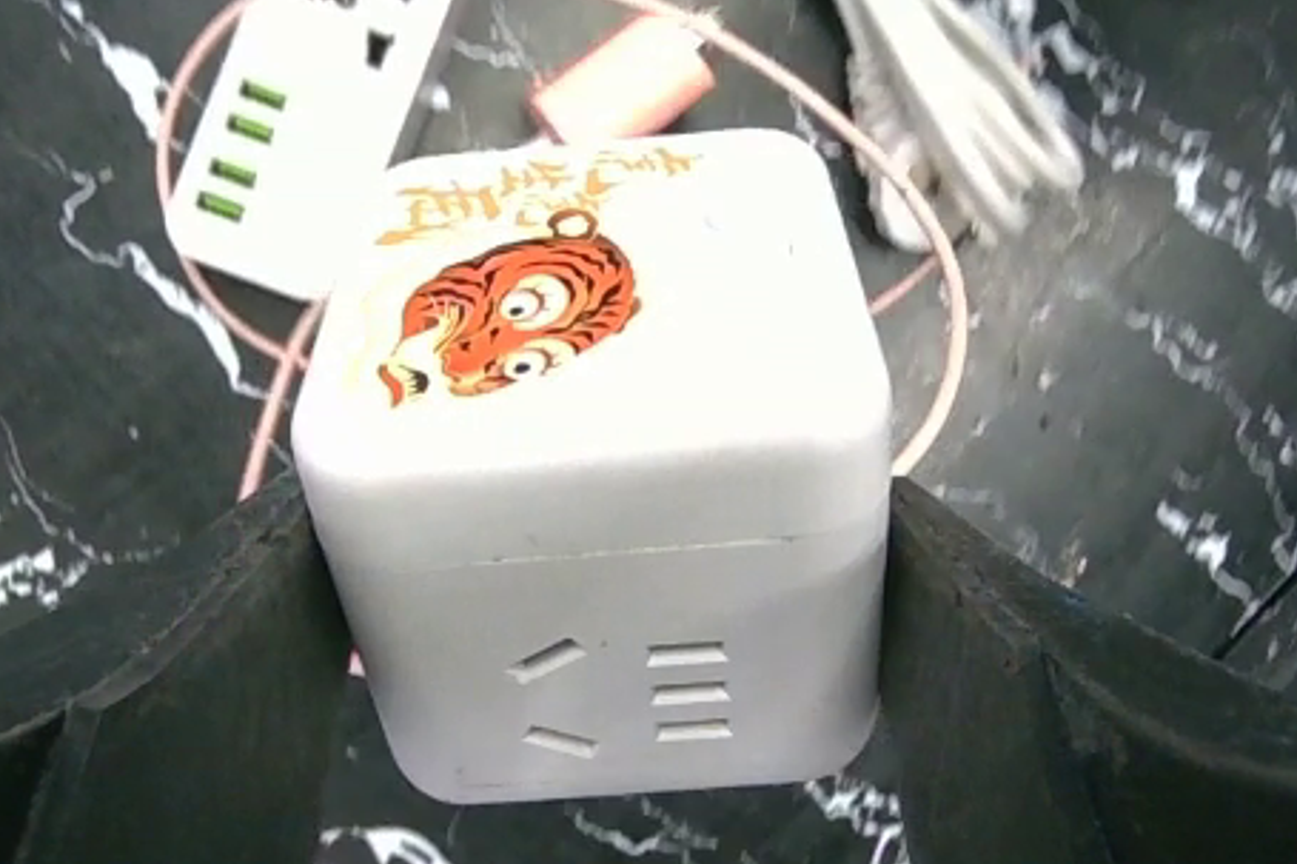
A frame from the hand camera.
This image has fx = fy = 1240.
1. In image coordinates, is the white cube adapter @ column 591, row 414 located right or left of the white power strip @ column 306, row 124?
right
2. Image question: is the white power strip up or down from the white cube adapter?
up
3. Is the white cube adapter too wide to go between the gripper's fingers at their full opening of 2.2 cm? Yes or no?
yes
